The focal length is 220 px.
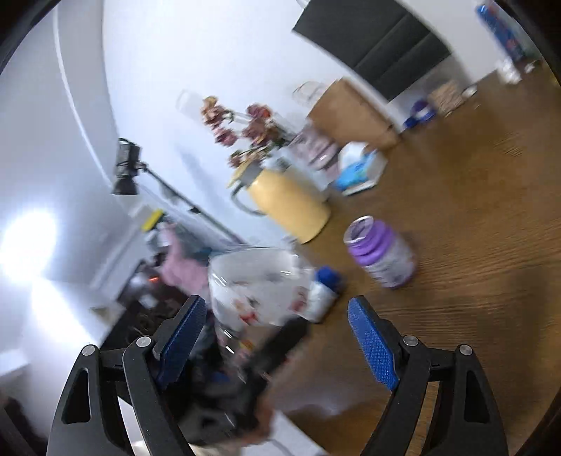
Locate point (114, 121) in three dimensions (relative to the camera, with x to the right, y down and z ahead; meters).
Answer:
(-1.555, -1.110, 1.391)

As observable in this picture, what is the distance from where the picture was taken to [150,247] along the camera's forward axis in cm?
275.2

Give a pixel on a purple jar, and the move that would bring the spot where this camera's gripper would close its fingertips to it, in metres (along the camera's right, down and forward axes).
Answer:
(382,252), offset (0.121, -0.020, 0.099)

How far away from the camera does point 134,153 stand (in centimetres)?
93.5

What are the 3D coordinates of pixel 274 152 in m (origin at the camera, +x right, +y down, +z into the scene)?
(-0.012, -0.338, 0.806)

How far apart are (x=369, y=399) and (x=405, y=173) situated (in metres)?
0.437

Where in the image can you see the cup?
(259, 284)

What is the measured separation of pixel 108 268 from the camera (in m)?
3.043

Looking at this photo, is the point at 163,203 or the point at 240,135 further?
the point at 163,203

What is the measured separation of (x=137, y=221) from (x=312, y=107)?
11.569ft

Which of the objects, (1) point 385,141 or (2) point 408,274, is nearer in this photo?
(2) point 408,274

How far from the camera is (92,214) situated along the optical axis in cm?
227.5

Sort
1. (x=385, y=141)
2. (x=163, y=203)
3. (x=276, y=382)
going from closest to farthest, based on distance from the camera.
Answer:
(x=276, y=382)
(x=385, y=141)
(x=163, y=203)

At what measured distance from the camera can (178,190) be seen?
1881 millimetres

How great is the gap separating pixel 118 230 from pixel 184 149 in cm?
279.7

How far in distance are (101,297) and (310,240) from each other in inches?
165.87

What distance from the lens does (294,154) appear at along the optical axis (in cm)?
77.0

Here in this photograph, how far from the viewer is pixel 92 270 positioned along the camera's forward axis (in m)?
2.871

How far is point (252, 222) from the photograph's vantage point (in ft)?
5.379
